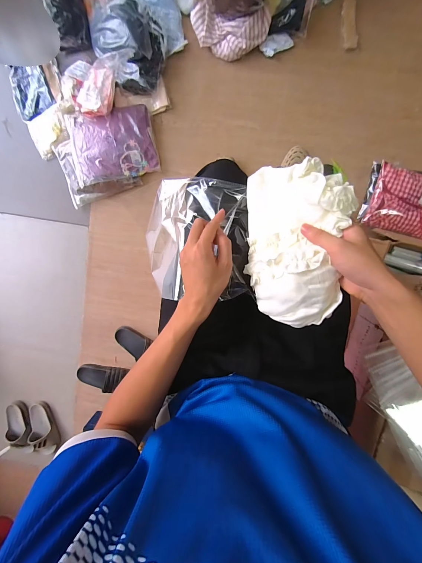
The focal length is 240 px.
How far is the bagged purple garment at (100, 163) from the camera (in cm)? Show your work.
Edges: (58, 162), (152, 127)
Actual size ≈ 38.7 cm
Size in the image = √((152 - 58)² + (162 - 127)²) = 100 px
Distance from the camera = focal length × actual size / size in the image = 240 × 38.7 / 100 = 92.9 cm
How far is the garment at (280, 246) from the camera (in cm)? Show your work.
Edges: (305, 158), (300, 328)
Actual size ≈ 25.5 cm
Size in the image = √((305 - 300)² + (328 - 158)²) = 170 px
Distance from the camera = focal length × actual size / size in the image = 240 × 25.5 / 170 = 36.0 cm
